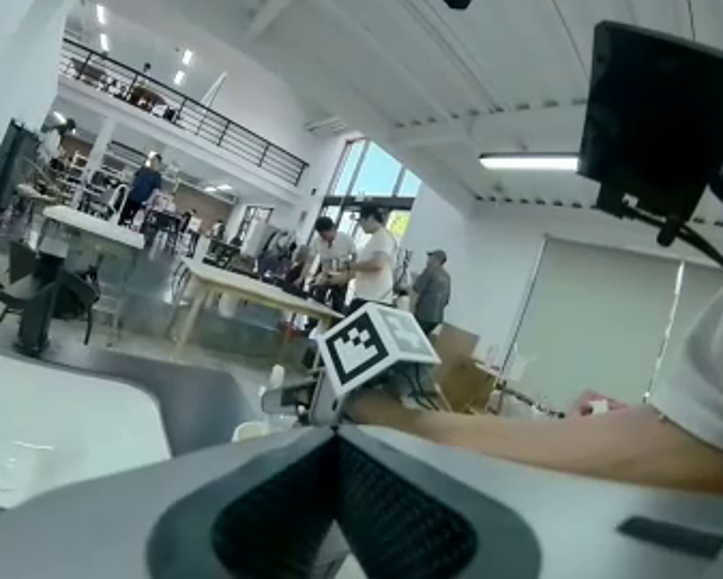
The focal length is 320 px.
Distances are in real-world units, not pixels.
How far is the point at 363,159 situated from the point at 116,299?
3.890 m

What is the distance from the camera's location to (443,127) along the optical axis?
284.7 centimetres

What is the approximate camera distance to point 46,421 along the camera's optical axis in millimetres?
273

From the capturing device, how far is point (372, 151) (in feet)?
15.647

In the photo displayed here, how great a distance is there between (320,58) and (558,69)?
193.9 cm

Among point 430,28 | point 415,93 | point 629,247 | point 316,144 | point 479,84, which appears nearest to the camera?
point 430,28

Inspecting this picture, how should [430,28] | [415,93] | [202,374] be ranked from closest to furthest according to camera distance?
[202,374], [430,28], [415,93]

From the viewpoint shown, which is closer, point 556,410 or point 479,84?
point 479,84

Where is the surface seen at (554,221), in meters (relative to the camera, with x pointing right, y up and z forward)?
(2.372, 0.800, 3.658)

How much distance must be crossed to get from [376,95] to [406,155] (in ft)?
2.667

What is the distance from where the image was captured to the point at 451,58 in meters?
1.972

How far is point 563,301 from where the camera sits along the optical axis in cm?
355.8

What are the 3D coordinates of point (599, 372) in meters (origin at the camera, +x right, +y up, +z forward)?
(2.591, -0.912, 3.116)

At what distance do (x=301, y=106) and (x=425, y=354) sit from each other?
540.0 cm

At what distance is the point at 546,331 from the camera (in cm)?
363.1

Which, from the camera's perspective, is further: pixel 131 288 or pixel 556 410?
pixel 556 410

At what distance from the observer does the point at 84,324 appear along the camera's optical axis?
1.822 metres

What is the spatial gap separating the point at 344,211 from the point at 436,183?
4.731 feet

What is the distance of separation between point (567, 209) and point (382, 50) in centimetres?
292.1

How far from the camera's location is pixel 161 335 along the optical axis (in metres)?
2.372

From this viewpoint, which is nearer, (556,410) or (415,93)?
(415,93)

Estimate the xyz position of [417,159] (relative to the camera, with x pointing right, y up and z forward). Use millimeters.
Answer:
(658, 1485, 3553)

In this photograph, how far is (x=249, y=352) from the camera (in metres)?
2.965
